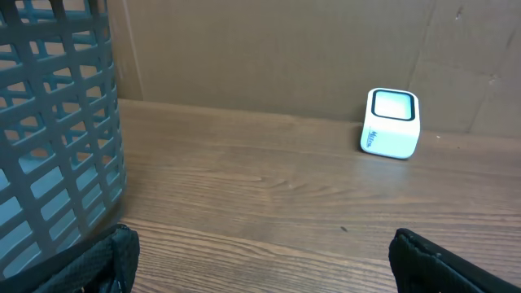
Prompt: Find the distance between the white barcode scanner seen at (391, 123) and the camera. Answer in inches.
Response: 17.5 in

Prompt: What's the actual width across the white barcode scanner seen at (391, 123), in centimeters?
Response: 8.7 cm

